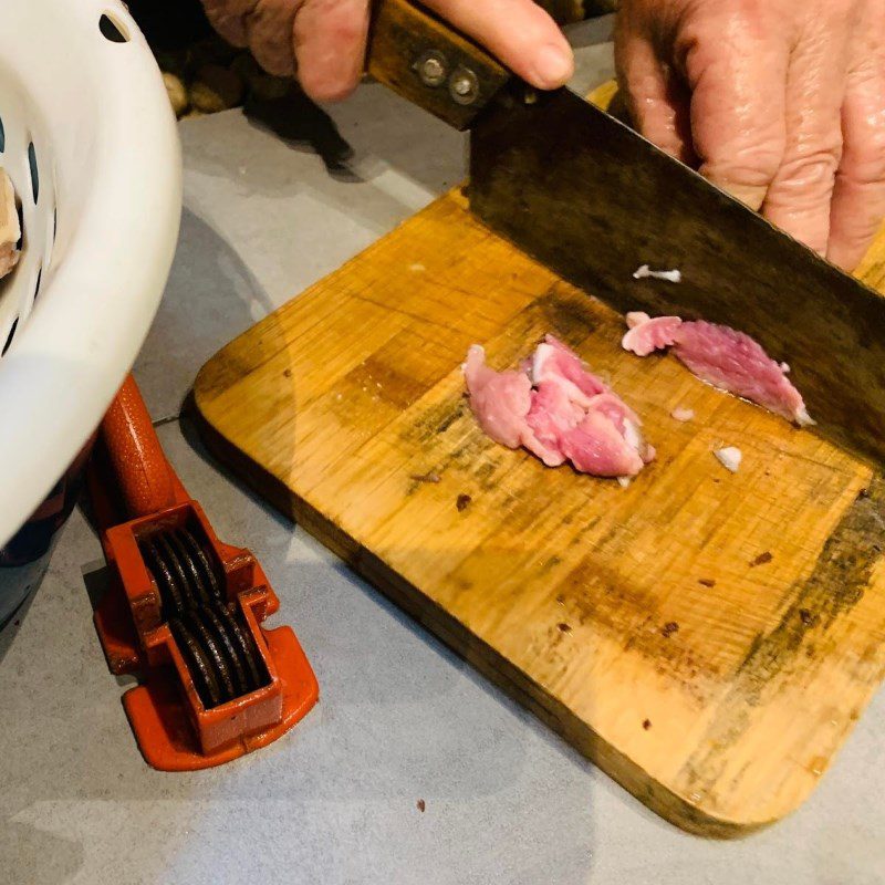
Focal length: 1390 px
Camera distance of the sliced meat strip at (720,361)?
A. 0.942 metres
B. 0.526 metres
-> B.
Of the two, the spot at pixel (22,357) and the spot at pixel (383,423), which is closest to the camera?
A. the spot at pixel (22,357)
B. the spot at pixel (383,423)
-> A.
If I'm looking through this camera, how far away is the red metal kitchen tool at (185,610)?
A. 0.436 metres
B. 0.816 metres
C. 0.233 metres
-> A.
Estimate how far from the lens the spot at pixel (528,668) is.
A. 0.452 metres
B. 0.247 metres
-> A.
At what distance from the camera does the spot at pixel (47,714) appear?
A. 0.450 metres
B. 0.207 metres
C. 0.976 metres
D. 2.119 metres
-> A.
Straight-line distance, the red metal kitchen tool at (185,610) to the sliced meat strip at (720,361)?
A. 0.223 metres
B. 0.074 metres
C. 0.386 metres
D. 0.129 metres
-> A.
